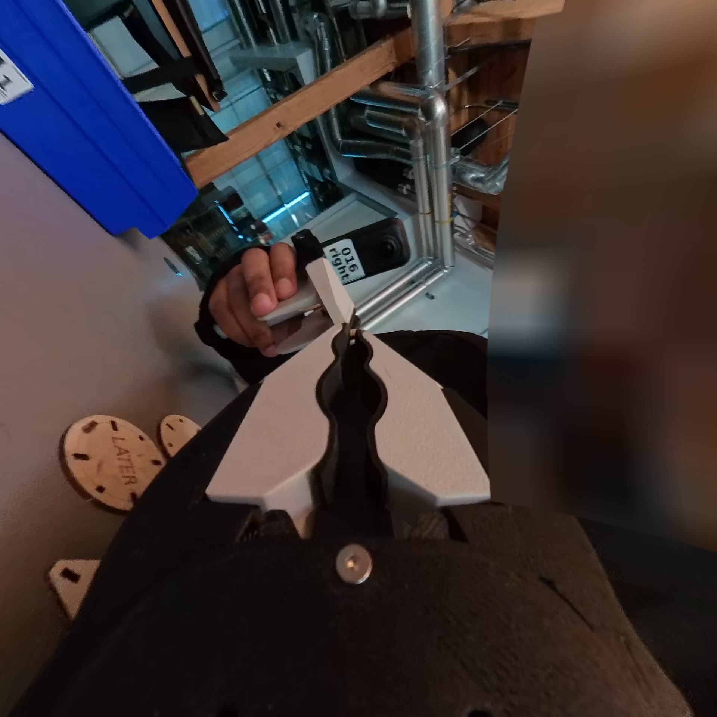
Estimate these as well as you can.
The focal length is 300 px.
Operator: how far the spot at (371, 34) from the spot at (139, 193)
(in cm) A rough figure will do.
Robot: I'd say 402 cm.
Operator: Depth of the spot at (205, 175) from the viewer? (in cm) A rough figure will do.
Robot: The camera is 228 cm from the spot at (205, 175).
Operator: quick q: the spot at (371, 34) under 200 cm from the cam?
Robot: no
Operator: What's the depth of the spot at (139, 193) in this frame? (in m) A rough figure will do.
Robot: Roughly 0.31 m.
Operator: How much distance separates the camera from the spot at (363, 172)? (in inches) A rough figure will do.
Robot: It's 158 in away.
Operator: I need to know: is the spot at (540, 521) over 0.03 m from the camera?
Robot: yes
